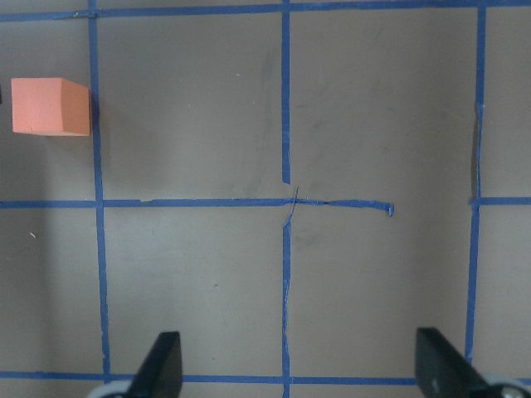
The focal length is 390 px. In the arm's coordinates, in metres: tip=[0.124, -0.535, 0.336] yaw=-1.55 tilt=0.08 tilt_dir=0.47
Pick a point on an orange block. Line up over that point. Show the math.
Orange block: at (51, 105)
Where the gripper would land: (288, 236)
Gap right in the picture ≈ -0.266 m
Gap up in the picture ≈ 0.162 m
Picture right, in the arm's axes = (cos(yaw), sin(yaw)) = (cos(-1.55), sin(-1.55)) = (0.021, -1.000)
Picture up, in the arm's axes = (-sin(yaw), cos(yaw)) = (1.000, 0.021)
Move = gap right · picture right + gap up · picture up = -0.266 · (0.021, -1.000) + 0.162 · (1.000, 0.021) = (0.156, 0.269) m
Goal = tip + move = (0.124, -0.535) + (0.156, 0.269) = (0.280, -0.266) m
Distance to move = √(0.156² + 0.269²) = 0.311 m
Lined up before the move (within 0.02 m)? 0.311 ≥ 0.02, so no
